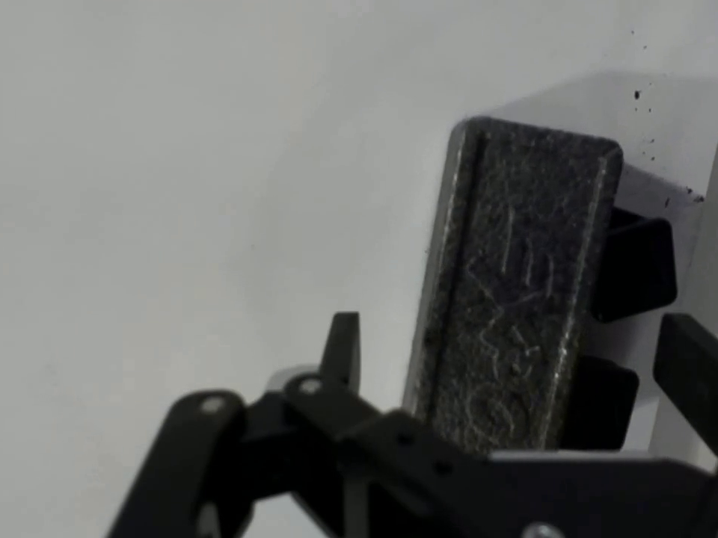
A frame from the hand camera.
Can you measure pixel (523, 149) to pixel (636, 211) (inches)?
2.9

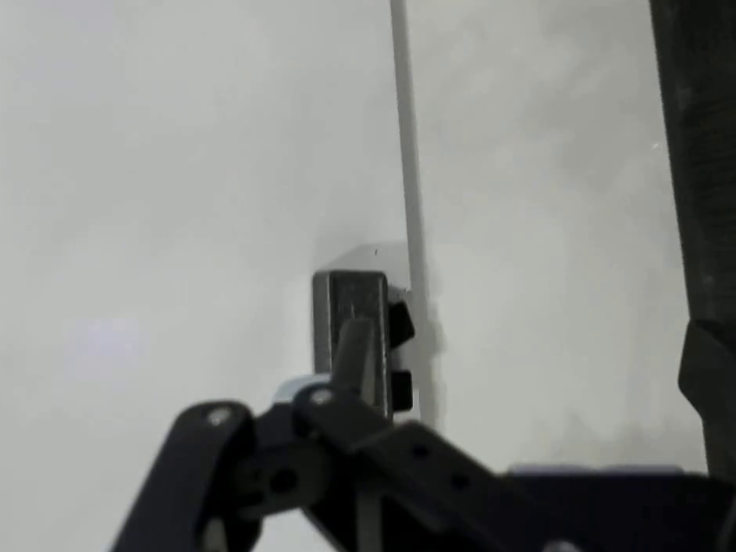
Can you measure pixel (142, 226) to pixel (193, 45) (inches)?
5.0

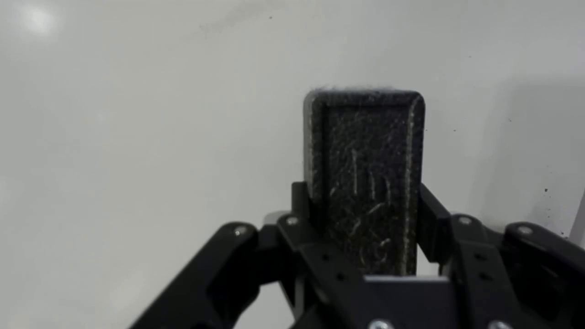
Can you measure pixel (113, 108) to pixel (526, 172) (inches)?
13.7

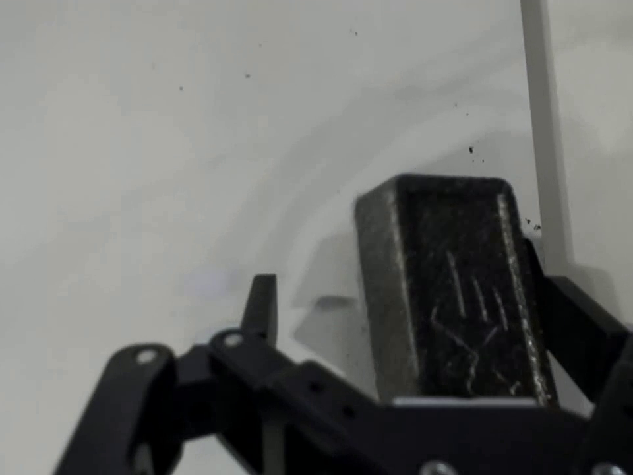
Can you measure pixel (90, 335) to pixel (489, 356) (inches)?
4.9

